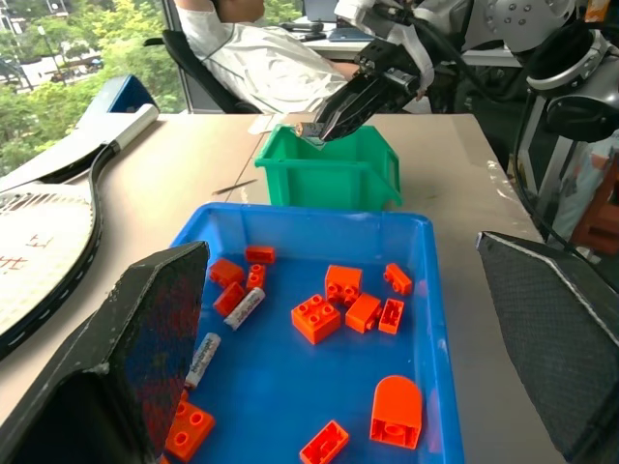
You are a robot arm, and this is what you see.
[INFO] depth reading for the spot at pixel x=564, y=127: 14 inches
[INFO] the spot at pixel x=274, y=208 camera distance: 15 inches
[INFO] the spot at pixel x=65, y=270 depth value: 16 inches
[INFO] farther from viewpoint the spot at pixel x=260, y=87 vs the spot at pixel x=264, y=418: the spot at pixel x=260, y=87
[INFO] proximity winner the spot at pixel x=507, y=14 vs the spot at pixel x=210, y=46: the spot at pixel x=507, y=14
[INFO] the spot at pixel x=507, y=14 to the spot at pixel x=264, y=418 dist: 15 inches
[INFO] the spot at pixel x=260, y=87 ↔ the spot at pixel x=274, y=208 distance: 32 inches
